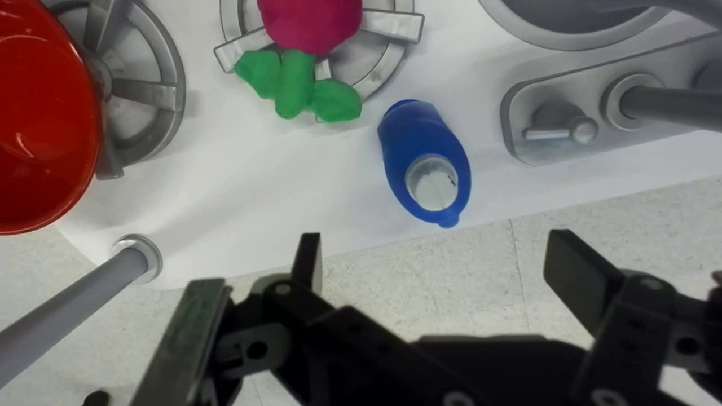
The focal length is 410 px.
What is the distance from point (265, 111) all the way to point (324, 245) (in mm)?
112

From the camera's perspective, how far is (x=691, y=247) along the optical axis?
2.386 feet

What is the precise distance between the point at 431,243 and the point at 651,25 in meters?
0.525

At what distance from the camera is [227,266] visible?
34.6 centimetres

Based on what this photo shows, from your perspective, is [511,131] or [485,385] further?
[511,131]

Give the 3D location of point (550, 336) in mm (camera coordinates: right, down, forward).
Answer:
(367, 256, 801)

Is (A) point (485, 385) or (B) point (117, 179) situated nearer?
(A) point (485, 385)

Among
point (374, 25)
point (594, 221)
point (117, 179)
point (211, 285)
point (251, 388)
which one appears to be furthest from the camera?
point (251, 388)

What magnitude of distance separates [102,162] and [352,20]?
0.668 feet

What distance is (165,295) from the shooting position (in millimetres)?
862

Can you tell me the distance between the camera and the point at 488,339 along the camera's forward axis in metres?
0.099

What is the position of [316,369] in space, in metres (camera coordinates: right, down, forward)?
(-0.010, 0.039, 0.097)

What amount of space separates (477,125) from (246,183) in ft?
0.585

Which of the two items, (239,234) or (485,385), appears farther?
(239,234)

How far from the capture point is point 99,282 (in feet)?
0.972

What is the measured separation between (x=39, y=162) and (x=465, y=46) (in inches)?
12.45

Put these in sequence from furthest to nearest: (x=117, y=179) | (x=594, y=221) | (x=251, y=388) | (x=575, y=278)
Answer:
(x=251, y=388) > (x=594, y=221) > (x=117, y=179) > (x=575, y=278)

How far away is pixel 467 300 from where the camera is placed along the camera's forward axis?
0.786 metres

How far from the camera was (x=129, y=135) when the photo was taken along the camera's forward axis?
31.3 cm

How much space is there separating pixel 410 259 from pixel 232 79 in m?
0.544

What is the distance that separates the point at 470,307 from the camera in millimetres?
791

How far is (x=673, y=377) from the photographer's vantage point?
0.824m

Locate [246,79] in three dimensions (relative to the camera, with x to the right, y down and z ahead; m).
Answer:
(-0.075, -0.082, 0.271)
